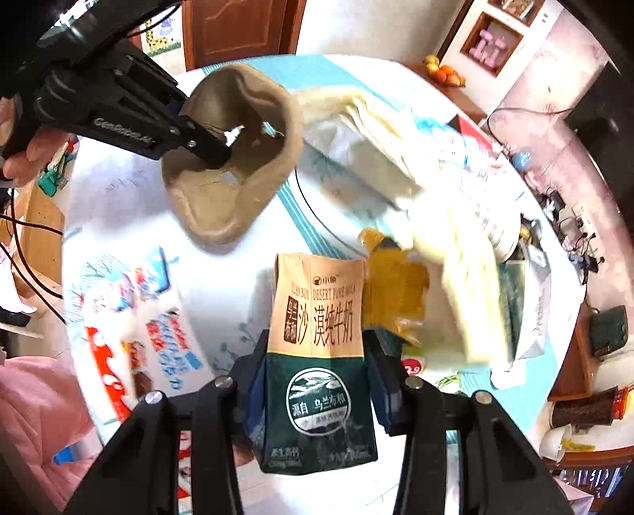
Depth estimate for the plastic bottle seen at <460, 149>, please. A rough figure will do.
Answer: ~0.19 m
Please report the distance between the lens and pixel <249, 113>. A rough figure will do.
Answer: ~0.13 m
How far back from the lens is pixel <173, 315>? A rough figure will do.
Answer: ~0.14 m
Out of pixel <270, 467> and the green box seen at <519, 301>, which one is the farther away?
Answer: the green box seen at <519, 301>
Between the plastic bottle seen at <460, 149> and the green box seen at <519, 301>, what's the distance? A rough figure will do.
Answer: ~0.16 m
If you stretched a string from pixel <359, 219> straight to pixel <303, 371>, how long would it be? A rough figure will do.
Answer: ~0.14 m
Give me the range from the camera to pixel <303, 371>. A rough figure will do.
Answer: ~0.10 m
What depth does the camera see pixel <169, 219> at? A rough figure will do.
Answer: ~0.17 m
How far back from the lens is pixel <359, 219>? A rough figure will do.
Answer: ~0.20 m
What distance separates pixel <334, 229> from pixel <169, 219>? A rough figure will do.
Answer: ~0.14 m
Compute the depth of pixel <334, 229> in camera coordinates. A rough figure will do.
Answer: ~0.19 m
